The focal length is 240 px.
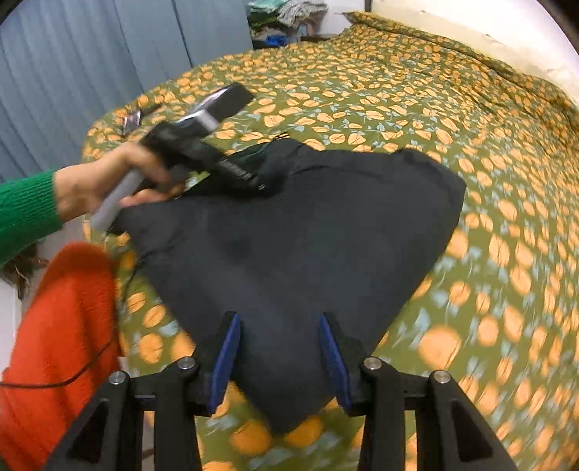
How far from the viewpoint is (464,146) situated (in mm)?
417

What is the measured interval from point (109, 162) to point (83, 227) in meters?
0.306

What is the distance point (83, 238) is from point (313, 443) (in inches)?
20.24

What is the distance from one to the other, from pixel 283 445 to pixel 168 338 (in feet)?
0.580

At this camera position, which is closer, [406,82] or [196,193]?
[196,193]

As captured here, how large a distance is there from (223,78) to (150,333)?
0.909 m

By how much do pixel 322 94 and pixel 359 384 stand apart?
67.6 cm

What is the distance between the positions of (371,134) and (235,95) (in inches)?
12.33

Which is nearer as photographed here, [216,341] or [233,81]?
[216,341]

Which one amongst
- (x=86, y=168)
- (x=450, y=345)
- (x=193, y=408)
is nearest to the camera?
(x=193, y=408)

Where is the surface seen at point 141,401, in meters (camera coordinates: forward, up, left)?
(0.057, -0.058, 0.052)

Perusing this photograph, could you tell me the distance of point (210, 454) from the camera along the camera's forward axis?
0.162 metres

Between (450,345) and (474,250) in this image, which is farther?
(474,250)

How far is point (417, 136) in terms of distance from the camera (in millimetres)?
430

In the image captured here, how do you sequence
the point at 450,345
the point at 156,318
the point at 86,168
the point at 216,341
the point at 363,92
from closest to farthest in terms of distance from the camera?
the point at 216,341
the point at 86,168
the point at 450,345
the point at 156,318
the point at 363,92

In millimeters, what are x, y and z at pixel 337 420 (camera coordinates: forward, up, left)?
(181, -181, -51)

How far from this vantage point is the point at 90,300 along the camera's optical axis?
9.45 inches

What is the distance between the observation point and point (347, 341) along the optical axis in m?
0.095

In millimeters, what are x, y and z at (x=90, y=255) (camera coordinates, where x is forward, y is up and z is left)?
(275, -24, 306)

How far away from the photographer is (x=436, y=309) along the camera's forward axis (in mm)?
231

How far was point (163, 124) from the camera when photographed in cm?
20.1

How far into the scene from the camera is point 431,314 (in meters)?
0.228

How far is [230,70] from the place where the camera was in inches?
31.72
